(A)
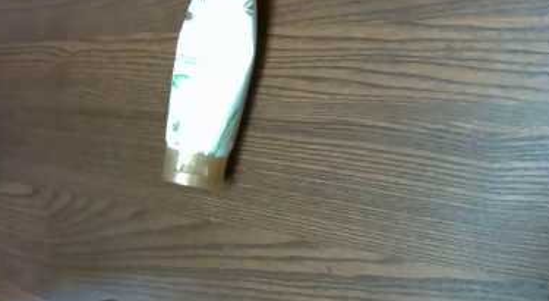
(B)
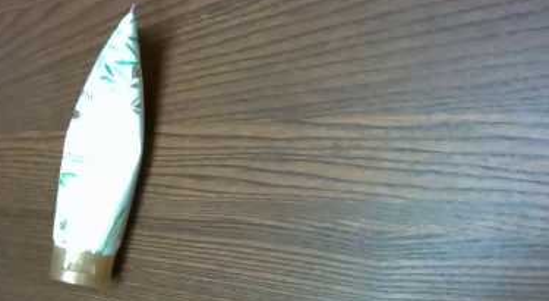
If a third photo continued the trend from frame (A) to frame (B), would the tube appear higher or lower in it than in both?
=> Lower
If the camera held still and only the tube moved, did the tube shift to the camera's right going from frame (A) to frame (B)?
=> No
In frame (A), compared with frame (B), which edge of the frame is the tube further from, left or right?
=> Left
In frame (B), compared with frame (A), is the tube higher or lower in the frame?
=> Lower
